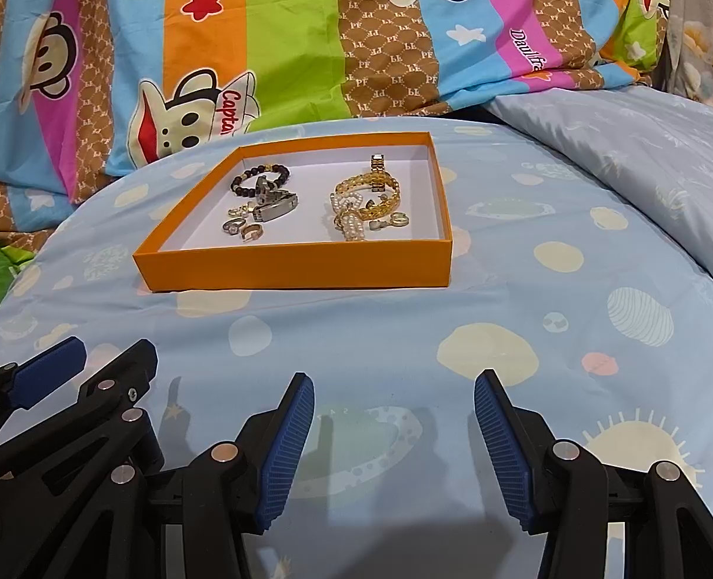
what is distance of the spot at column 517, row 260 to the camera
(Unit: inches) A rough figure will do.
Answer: 9 in.
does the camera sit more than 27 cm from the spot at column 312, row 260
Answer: No.
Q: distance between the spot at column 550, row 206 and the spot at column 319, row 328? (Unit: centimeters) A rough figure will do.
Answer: 22 cm.
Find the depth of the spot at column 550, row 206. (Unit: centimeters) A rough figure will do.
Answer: 27 cm.
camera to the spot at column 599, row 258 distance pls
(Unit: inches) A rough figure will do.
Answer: 8 in.
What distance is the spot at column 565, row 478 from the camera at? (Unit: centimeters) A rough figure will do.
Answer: 6 cm.
